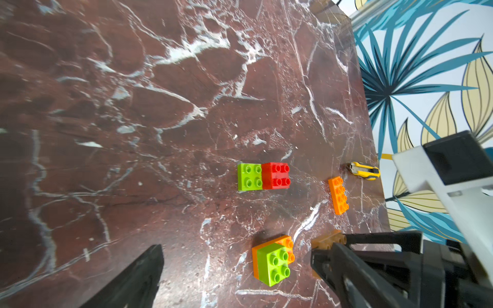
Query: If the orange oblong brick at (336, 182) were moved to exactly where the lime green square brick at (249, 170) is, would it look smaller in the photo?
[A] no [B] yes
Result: A
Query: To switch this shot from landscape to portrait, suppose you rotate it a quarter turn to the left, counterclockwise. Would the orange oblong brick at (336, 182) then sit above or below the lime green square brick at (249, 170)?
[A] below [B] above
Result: B
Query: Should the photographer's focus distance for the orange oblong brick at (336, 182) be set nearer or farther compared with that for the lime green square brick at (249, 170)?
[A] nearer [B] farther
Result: B
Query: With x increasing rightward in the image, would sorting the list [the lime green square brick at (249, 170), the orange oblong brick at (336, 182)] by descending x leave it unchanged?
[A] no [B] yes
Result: A
